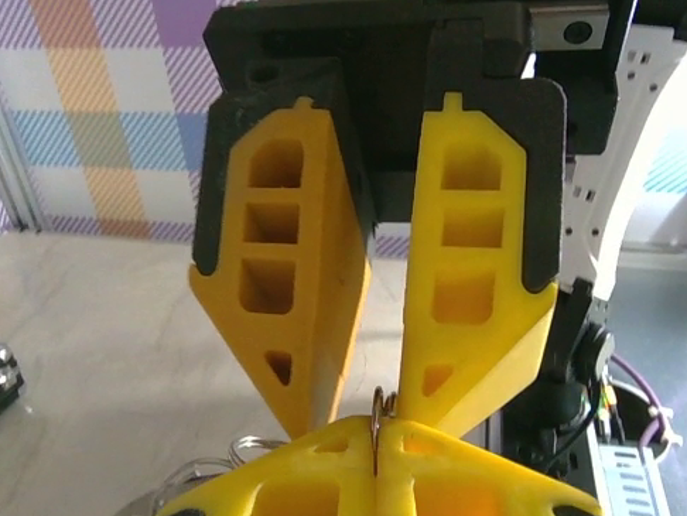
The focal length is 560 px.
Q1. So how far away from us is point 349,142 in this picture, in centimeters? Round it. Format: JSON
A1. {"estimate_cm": 12}

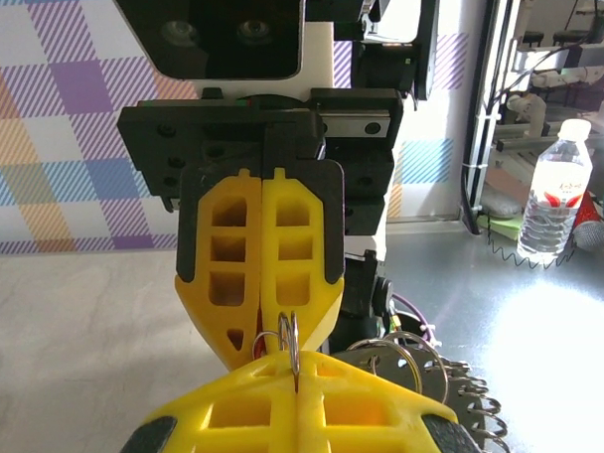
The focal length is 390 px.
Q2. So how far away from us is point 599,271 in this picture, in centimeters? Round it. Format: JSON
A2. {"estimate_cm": 63}

